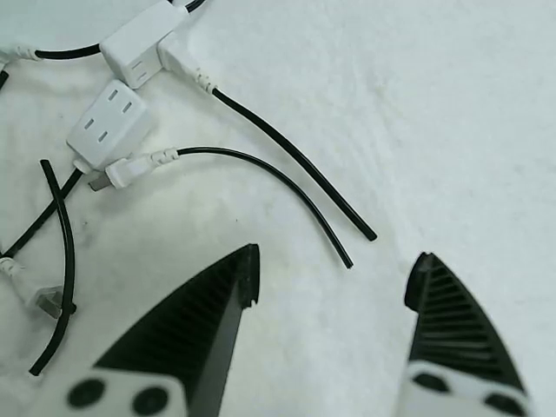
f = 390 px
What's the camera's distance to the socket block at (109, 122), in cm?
Around 22.4 centimetres.
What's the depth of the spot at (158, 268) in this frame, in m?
Estimated at 0.228 metres.
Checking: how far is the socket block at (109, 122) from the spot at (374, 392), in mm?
Around 209 millimetres, point to point.
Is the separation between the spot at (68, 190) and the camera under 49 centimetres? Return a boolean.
true
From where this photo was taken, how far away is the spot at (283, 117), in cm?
It's roughly 23.5 centimetres from the lens.
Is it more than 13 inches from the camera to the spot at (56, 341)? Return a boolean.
false
